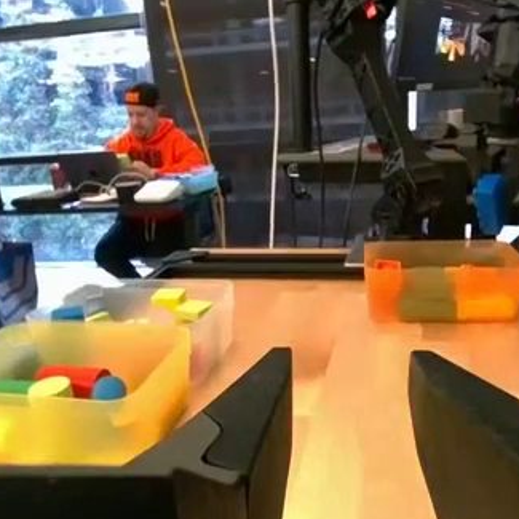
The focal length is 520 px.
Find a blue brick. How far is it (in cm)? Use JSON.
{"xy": [491, 197], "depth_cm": 57.5}
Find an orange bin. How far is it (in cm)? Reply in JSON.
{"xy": [447, 293], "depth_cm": 59.2}
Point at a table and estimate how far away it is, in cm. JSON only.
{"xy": [352, 401], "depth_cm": 45.2}
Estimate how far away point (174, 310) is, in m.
0.550
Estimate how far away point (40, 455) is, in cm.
38.1
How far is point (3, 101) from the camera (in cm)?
357.1
